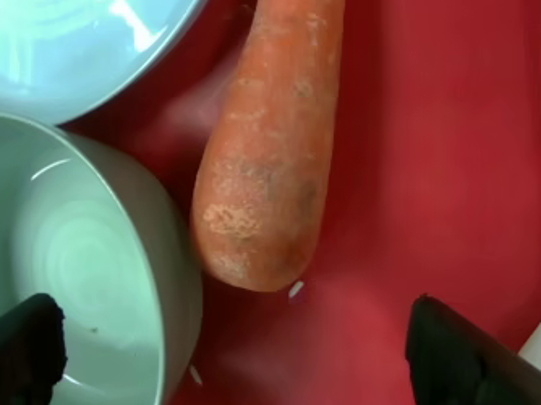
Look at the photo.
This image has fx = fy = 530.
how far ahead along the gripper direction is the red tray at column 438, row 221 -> About 2.0 in, forward only.
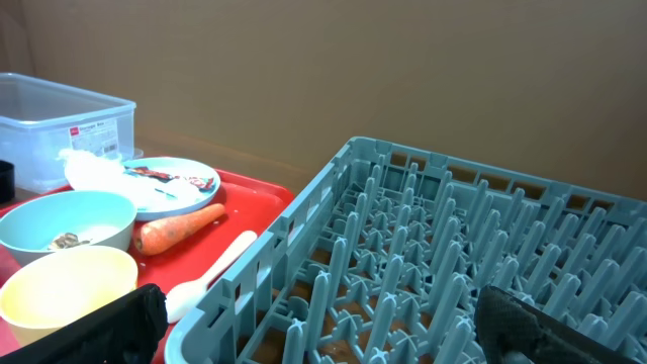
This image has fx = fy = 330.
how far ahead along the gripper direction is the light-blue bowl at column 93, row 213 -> About 10.6 in, forward only.
